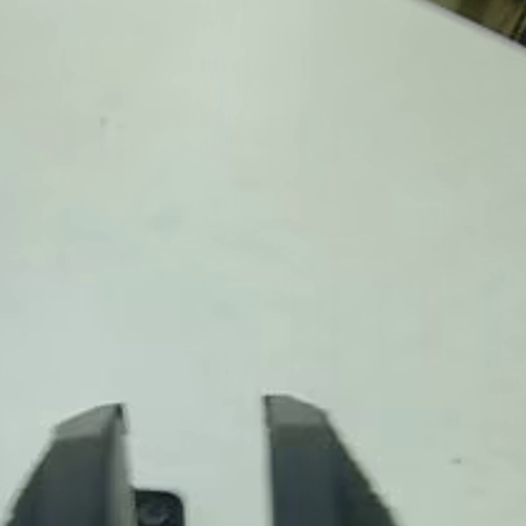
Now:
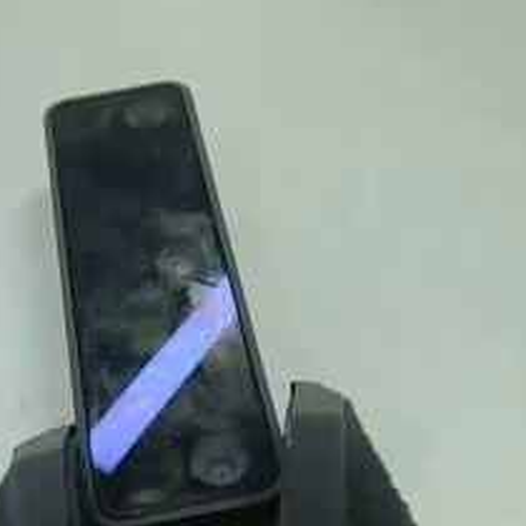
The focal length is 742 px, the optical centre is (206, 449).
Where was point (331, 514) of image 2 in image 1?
on the gripper
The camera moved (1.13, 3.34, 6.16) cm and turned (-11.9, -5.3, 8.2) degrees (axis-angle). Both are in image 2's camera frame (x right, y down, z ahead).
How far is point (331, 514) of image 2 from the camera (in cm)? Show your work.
Match in image 1: it moves with the camera, so can't triangulate
Depth ≈ 8.4 cm
